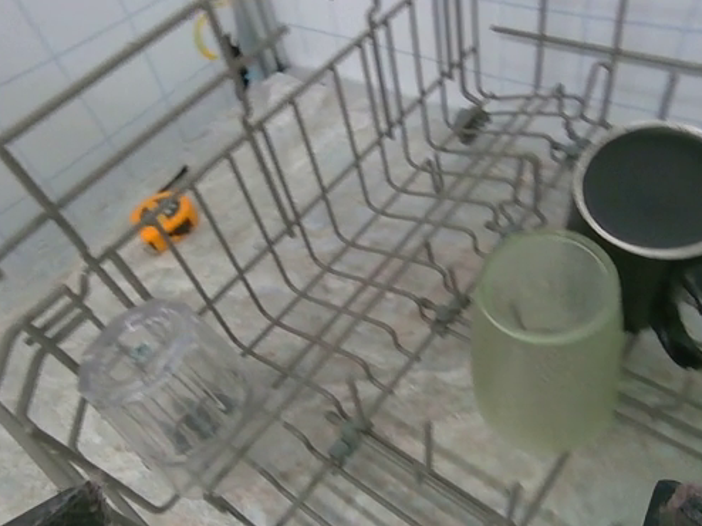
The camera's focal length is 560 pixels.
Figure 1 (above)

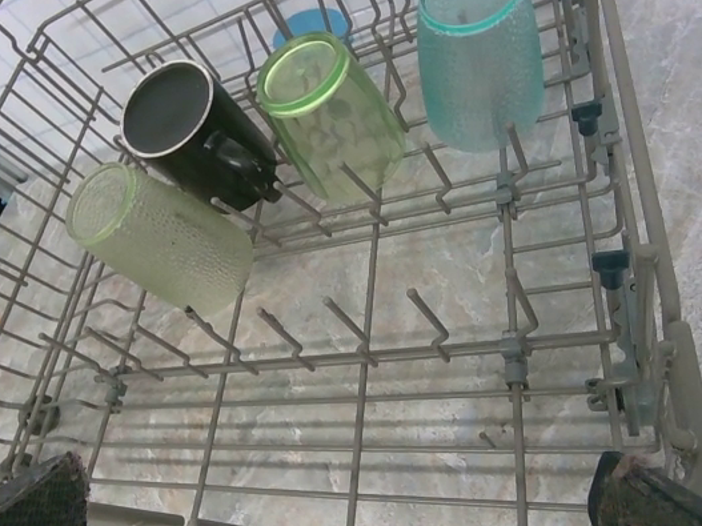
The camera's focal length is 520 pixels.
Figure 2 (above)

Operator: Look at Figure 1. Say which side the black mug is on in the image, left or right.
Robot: right
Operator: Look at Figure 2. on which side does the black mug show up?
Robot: left
